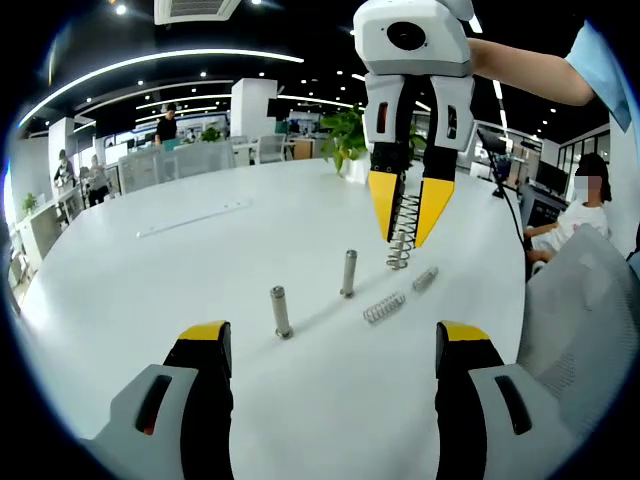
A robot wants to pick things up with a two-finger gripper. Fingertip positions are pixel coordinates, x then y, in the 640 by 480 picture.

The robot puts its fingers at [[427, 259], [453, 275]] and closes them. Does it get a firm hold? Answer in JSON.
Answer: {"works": false, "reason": "misses"}

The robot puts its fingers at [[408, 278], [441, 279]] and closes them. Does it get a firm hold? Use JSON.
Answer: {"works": false, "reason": "slips"}

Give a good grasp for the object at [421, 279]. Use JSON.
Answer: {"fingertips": [[415, 273], [435, 285]]}

